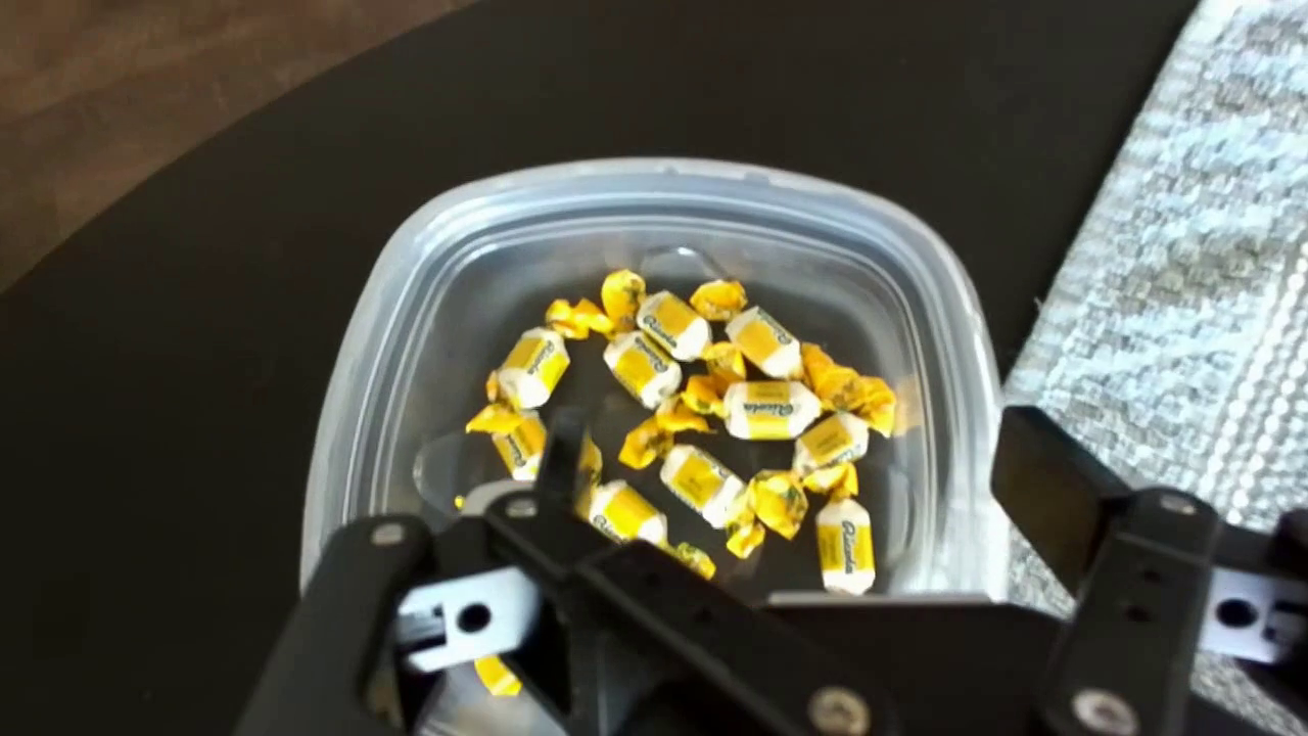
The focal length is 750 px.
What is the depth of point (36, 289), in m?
0.298
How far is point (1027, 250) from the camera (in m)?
0.228
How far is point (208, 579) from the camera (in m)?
0.259
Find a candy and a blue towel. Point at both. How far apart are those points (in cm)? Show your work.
Candy: at (771, 412), depth: about 22.0 cm
Blue towel: at (1165, 347), depth: about 21.1 cm
Offset across the image: about 11.1 cm
Depth offset = 22.0 - 21.1 = 0.9 cm
Total distance = sqrt(offset across the image^2 + depth offset^2) = sqrt(11.1^2 + 0.9^2) = 11.1 cm
